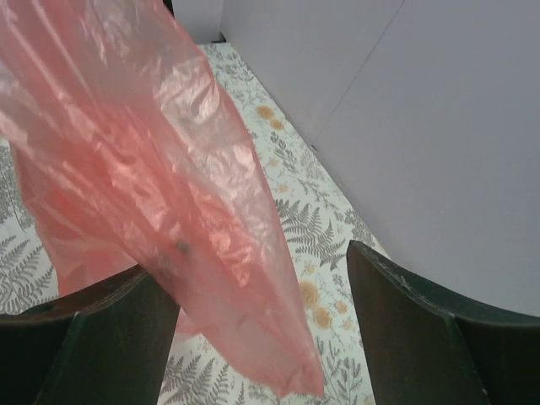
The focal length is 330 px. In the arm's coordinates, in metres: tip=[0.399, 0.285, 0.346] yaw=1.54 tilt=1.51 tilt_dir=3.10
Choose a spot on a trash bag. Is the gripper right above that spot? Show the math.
Trash bag: at (137, 164)
Going straight down, the gripper lands at: (194, 373)
Offset right in the image ≈ -0.055 m
Offset up in the image ≈ 0.001 m
Image right, in the arm's axes = (cos(yaw), sin(yaw)) = (cos(1.54), sin(1.54)) = (0.031, 1.000)
Image up, in the arm's axes = (-sin(yaw), cos(yaw)) = (-1.000, 0.031)
Move = offset right × image right + offset up × image up = -0.055 × (0.031, 1.000) + 0.001 × (-1.000, 0.031) = (-0.003, -0.055) m
Goal = tip + move = (0.399, 0.285) + (-0.003, -0.055) = (0.396, 0.230) m
Length of the move = √((-0.003)² + (-0.055)²) = 0.055 m
Lined up (within 0.02 m)? 0.055 ≥ 0.02, so no
